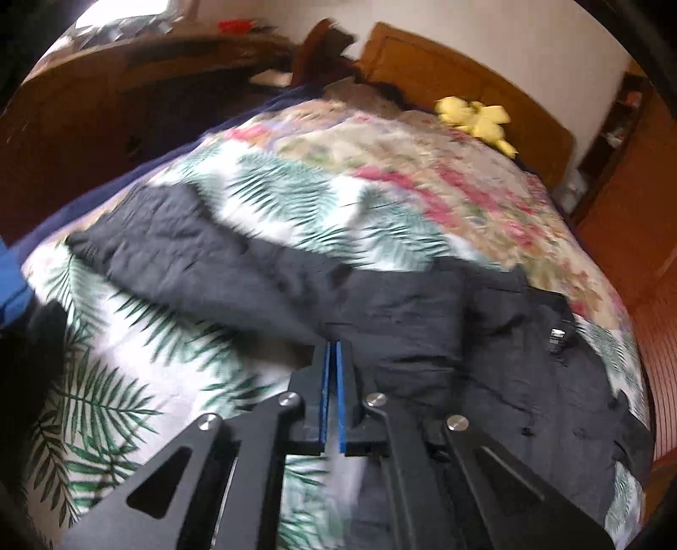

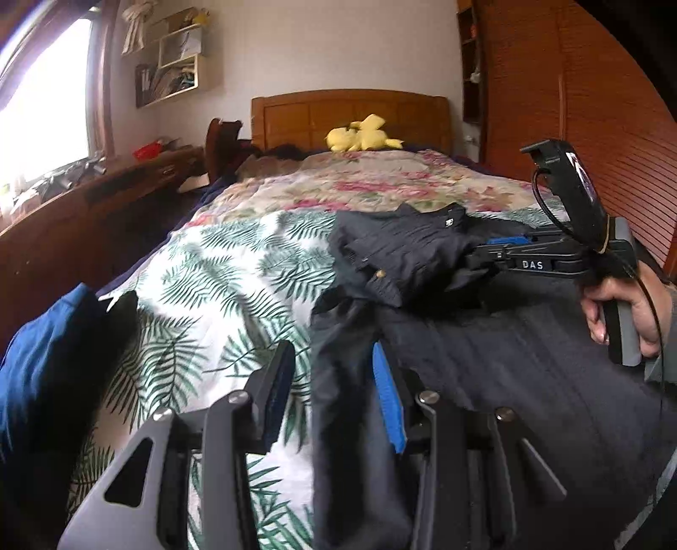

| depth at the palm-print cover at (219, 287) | 35 cm |
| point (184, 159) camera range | 140 cm |
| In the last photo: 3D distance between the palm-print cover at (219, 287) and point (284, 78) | 183 cm |
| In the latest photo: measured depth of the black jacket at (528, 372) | 19 cm |
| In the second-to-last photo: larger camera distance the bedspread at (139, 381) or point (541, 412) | point (541, 412) |
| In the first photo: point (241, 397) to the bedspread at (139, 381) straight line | 8 cm |
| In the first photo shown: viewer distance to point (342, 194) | 36 cm |
